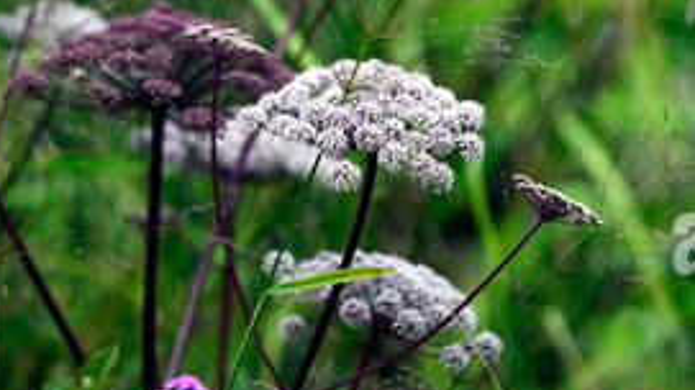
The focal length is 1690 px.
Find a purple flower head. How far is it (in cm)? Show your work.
Location: (155, 65)
Edge pixels: (19, 75), (288, 70)
Apparent size = √((288 - 19)² + (75 - 70)²) = 269 px
Actual size ≈ 14.4 cm
Depth = focal length × actual size / apparent size = 1690 × 14.4 / 269 = 90.5 cm
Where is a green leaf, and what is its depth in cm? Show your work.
Location: (329, 278)
Edge pixels: (270, 288), (391, 268)
Apparent size = √((391 - 270)² + (288 - 268)²) = 123 px
Actual size ≈ 5.6 cm
Depth = focal length × actual size / apparent size = 1690 × 5.6 / 123 = 76.9 cm
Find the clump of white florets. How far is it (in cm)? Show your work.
Location: (373, 121)
Edge pixels: (244, 109), (480, 137)
Apparent size = √((480 - 244)² + (137 - 109)²) = 238 px
Actual size ≈ 11.1 cm
Depth = focal length × actual size / apparent size = 1690 × 11.1 / 238 = 78.8 cm
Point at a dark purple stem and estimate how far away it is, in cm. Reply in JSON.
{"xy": [152, 280], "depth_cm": 91.4}
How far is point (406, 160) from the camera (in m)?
0.78
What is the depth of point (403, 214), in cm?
132.8
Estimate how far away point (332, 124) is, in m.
0.78
